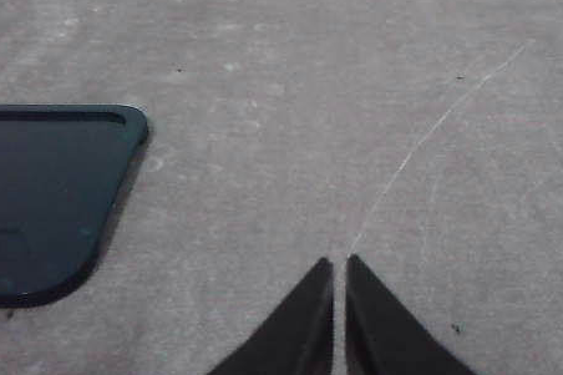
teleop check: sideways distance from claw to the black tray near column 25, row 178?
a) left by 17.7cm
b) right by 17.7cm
a) left by 17.7cm
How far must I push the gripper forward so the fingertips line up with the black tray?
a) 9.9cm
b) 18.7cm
b) 18.7cm
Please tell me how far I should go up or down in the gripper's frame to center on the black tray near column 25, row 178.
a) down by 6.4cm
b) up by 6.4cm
a) down by 6.4cm
